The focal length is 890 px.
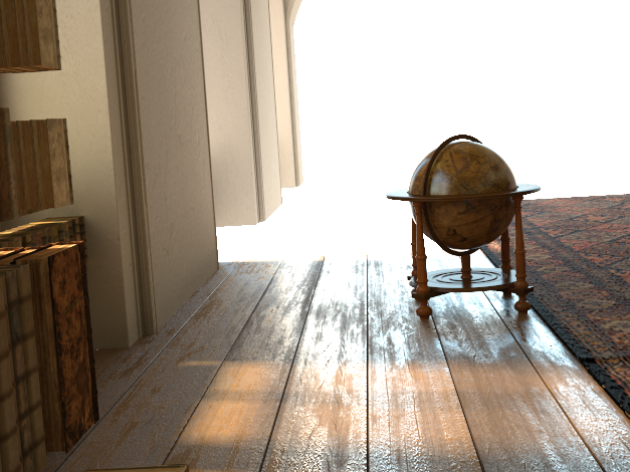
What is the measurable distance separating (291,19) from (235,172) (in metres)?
9.59

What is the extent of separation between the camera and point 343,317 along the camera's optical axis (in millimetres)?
7372

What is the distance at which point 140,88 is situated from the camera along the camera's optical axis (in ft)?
23.6

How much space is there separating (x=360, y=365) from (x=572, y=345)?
142 cm

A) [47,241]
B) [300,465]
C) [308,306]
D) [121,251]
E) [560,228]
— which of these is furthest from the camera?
[560,228]

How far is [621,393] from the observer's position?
492 cm

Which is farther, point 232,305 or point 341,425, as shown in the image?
point 232,305

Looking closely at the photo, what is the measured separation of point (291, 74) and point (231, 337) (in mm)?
16296

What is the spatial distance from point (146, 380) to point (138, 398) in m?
0.39

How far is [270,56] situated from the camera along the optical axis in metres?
17.5

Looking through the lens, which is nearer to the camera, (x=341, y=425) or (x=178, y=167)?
(x=341, y=425)

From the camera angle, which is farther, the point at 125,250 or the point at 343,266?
the point at 343,266

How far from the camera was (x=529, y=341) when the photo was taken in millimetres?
6226

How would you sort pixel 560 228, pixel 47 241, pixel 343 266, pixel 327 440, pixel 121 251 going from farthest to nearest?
1. pixel 560 228
2. pixel 343 266
3. pixel 121 251
4. pixel 47 241
5. pixel 327 440

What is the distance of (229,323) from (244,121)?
7476 mm

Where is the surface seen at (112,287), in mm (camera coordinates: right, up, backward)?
(-1538, -390, -6801)

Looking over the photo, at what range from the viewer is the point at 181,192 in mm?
8574

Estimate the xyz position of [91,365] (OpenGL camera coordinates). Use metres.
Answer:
(-0.72, -0.41, -2.89)

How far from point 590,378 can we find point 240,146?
9881mm

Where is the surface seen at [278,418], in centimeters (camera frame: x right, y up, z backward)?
(-20, -101, -498)

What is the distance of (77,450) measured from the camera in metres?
4.70

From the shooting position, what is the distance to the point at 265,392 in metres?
5.48

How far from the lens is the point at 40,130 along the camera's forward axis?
2608 millimetres
